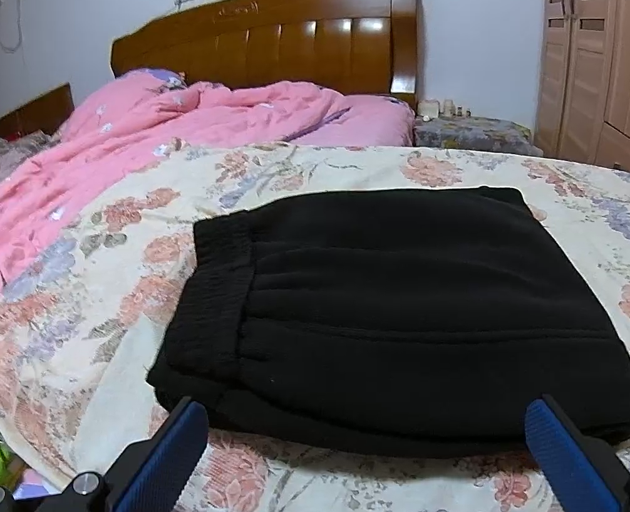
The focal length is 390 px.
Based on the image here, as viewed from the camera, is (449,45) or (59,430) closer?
(59,430)

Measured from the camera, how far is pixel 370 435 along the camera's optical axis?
0.558 ft

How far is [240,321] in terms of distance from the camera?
8.04 inches

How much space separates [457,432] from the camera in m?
0.161

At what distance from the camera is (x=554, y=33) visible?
1.214 metres

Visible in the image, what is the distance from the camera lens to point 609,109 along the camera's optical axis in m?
0.833

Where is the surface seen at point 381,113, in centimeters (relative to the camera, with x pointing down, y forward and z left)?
(-51.7, 132.1, -22.5)

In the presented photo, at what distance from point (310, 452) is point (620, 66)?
1179 millimetres

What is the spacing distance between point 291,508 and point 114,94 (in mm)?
1785

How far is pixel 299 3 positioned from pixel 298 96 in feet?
1.975

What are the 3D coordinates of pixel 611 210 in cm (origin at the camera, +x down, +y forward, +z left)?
(-7.0, 39.7, -38.3)

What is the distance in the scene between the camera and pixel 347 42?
1.547m

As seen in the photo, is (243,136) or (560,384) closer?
(560,384)

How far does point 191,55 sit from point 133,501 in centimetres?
209.7

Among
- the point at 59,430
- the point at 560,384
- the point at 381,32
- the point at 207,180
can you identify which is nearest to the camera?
the point at 560,384

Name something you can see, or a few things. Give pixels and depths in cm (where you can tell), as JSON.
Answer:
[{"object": "nightstand", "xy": [470, 131], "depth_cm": 146.5}, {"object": "wooden headboard", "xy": [275, 38], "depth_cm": 162.2}, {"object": "pink quilt", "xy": [132, 163]}]

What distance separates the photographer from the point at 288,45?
1616mm

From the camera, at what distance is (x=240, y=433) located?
22.2 centimetres
